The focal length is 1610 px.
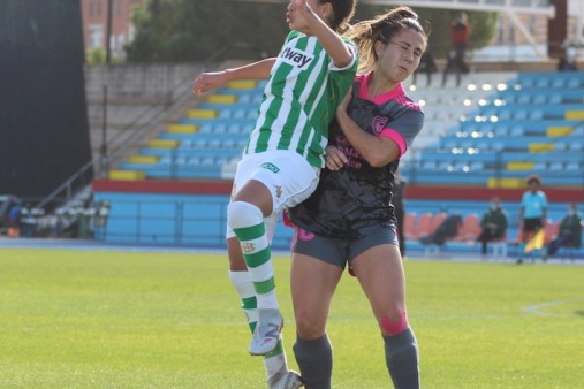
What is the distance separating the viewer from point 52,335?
42.0ft

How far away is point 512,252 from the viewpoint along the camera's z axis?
35274 millimetres

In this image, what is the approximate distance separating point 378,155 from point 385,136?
10 centimetres

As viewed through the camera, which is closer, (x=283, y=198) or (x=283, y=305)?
(x=283, y=198)

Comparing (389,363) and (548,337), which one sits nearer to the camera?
(389,363)

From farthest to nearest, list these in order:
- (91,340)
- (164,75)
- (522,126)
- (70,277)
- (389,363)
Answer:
1. (164,75)
2. (522,126)
3. (70,277)
4. (91,340)
5. (389,363)

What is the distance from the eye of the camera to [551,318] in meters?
16.0

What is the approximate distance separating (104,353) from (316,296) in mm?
4637

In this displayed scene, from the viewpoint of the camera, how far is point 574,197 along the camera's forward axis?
34785mm

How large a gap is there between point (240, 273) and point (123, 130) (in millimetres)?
38478

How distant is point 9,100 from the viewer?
43.5m

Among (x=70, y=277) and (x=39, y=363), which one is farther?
(x=70, y=277)

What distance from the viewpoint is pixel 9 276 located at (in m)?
21.7

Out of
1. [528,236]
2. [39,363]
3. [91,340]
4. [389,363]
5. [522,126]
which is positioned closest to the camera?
[389,363]

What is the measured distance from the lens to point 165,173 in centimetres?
4148

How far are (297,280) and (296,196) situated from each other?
0.36m

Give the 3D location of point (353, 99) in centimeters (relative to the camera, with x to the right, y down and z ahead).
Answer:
(27, -43, 721)

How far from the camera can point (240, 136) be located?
42.2m

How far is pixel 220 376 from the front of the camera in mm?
9945

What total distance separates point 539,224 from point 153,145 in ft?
51.9

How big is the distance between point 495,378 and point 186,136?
112 ft

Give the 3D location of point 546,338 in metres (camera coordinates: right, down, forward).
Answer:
(2.14, 1.22, 13.51)

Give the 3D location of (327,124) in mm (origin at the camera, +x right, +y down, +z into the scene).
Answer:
(159, -311, 7171)
